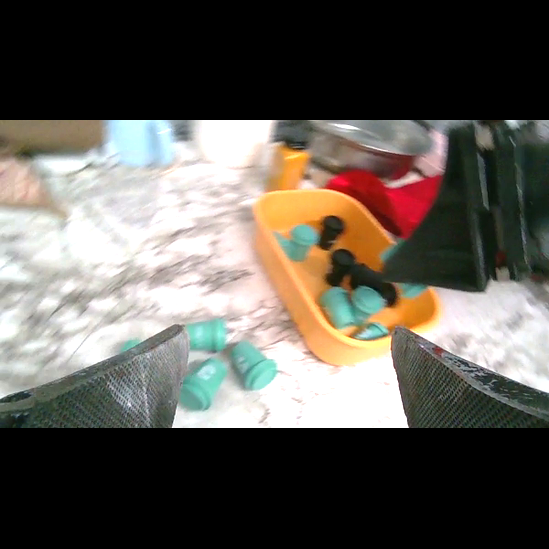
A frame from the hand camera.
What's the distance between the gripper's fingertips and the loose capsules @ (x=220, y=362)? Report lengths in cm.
19.9 centimeters.
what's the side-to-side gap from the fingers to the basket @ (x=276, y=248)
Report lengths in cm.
Left: 1.2 centimeters.
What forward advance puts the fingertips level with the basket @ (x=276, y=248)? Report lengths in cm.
20.4 centimeters.
